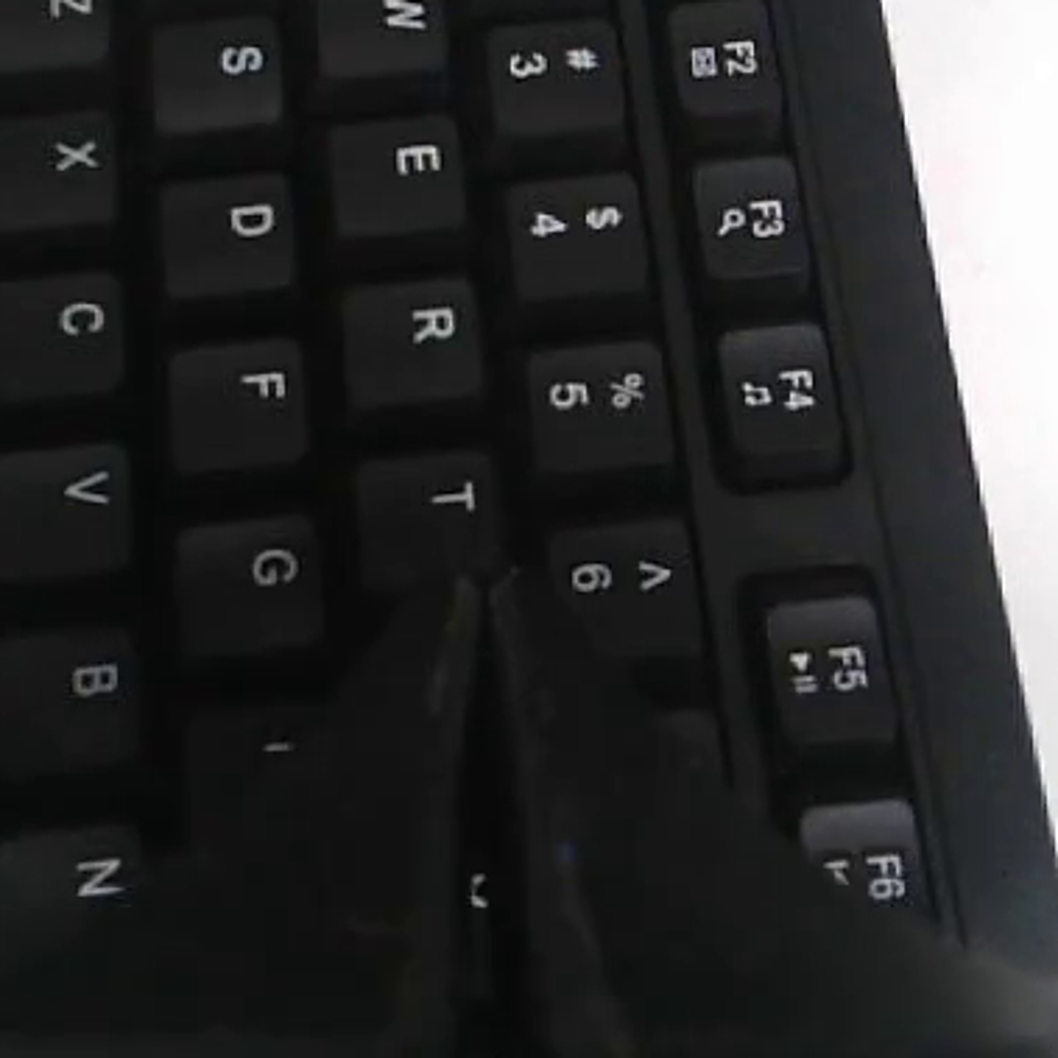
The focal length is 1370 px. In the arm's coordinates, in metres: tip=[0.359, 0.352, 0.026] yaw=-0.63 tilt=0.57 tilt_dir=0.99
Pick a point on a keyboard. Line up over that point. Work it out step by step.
Keyboard: at (258, 191)
Spot straight below the gripper: (481, 735)
Error right in the image ≈ -0.025 m
Error up in the image ≈ 0.058 m
Image right, in the arm's axes = (cos(yaw), sin(yaw)) = (cos(-0.63), sin(-0.63)) = (0.808, -0.589)
Image up, in the arm's axes = (-sin(yaw), cos(yaw)) = (0.589, 0.808)
Move = error right × image right + error up × image up = -0.025 × (0.808, -0.589) + 0.058 × (0.589, 0.808) = (0.014, 0.062) m
New position = tip + move = (0.359, 0.352) + (0.014, 0.062) = (0.373, 0.414) m
Length of the move = √(0.014² + 0.062²) = 0.064 m
Already lined up (within 0.02 m)? 0.064 ≥ 0.02, so no
